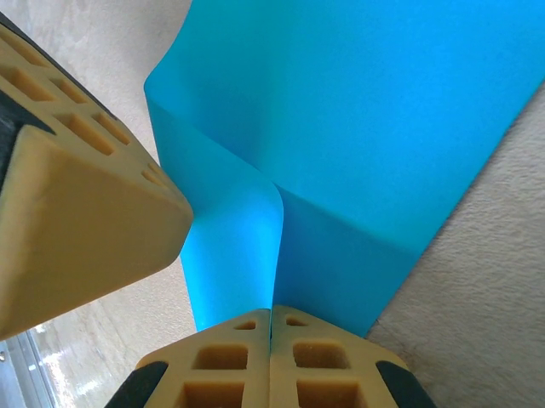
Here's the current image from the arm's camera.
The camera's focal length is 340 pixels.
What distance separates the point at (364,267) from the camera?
about 7.6 cm

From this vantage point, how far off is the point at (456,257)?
about 6.5 cm

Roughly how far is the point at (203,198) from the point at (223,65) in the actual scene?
about 4.1 cm

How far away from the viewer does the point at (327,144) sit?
about 8.0 cm

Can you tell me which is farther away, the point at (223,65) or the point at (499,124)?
the point at (223,65)

